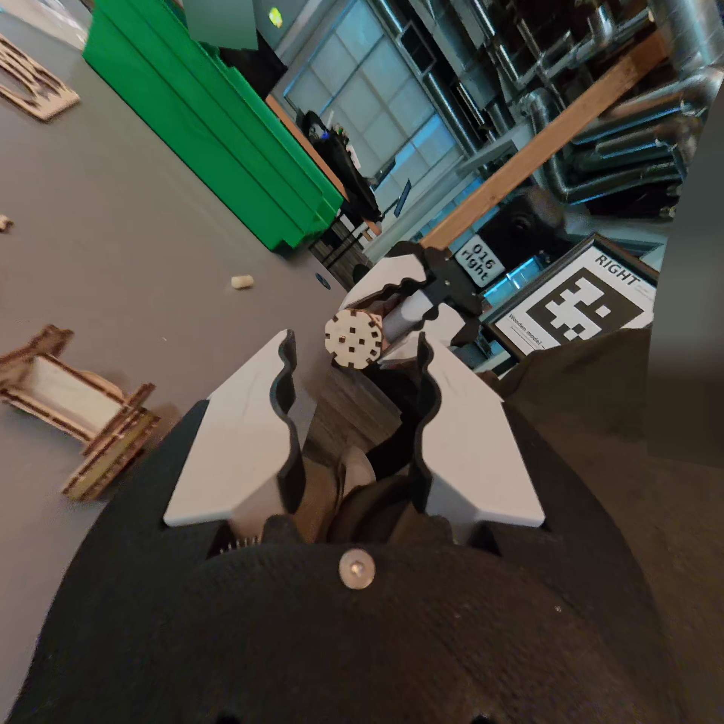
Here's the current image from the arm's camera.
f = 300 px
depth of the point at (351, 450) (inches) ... 14.9
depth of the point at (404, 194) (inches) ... 110.3
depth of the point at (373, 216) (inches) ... 59.4
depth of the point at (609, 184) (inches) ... 110.7
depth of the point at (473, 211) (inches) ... 98.5
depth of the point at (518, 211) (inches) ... 8.8
